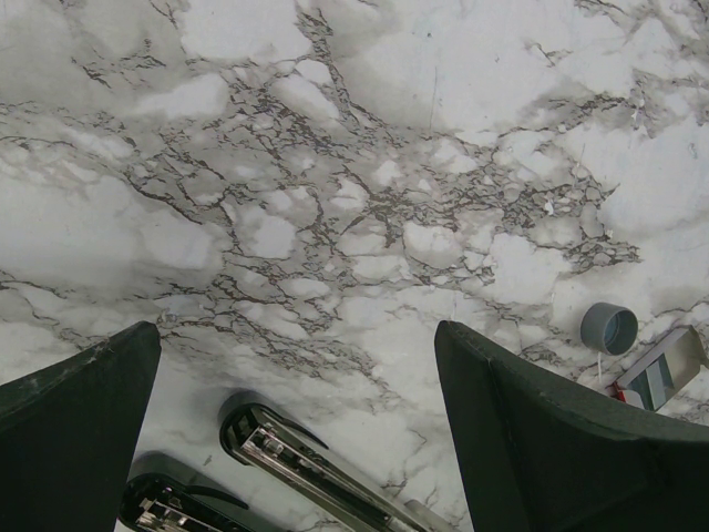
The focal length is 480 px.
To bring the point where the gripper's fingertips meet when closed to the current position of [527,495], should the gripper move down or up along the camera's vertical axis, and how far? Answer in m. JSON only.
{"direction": "down", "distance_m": 0.022}

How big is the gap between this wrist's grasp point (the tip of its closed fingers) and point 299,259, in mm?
95

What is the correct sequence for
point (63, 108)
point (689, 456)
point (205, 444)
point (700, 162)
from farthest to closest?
point (700, 162) > point (205, 444) > point (63, 108) > point (689, 456)

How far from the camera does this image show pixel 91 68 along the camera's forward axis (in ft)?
0.626

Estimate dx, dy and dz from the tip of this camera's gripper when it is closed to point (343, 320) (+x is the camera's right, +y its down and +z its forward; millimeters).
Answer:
(11, 9, 106)

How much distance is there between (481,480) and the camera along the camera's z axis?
112mm

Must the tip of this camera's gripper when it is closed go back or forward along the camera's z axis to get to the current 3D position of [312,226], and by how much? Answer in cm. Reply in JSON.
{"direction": "forward", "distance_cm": 9.2}

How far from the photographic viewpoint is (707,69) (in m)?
0.335

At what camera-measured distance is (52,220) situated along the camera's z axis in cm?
19.3

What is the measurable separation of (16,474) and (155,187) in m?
0.155

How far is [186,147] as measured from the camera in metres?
0.210

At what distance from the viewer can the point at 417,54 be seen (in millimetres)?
249

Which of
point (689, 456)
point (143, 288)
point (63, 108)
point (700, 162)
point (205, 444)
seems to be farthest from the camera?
point (700, 162)

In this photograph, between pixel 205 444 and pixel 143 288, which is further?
pixel 205 444

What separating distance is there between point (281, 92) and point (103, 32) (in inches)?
3.08

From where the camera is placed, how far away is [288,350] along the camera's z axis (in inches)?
9.63

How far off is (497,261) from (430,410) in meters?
0.097

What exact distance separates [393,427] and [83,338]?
0.563 feet

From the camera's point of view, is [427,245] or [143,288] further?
[427,245]

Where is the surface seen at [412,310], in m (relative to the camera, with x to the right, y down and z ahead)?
(0.032, 0.025, 0.271)

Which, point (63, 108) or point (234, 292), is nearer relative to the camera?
point (63, 108)

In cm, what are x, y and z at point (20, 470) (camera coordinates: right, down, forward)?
(-5.5, 3.4, 7.4)

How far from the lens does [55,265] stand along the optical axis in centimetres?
19.6

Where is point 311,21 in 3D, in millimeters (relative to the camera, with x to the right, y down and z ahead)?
(-20, -115, 224)

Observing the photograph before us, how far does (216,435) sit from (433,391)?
12.6cm

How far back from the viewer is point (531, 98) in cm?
28.1

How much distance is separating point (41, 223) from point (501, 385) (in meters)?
0.190
